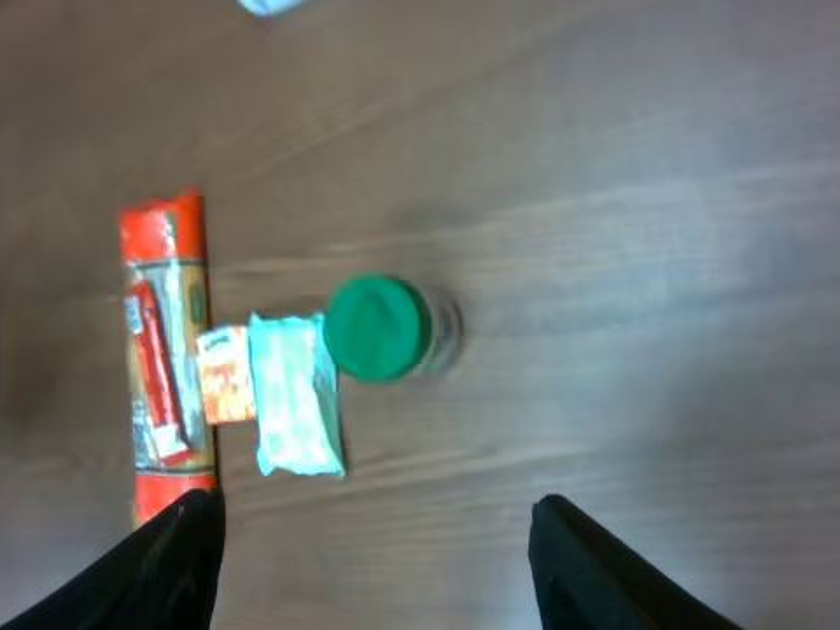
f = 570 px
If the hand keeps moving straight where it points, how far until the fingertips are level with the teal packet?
Approx. 12.2 inches
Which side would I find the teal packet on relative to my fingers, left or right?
Left
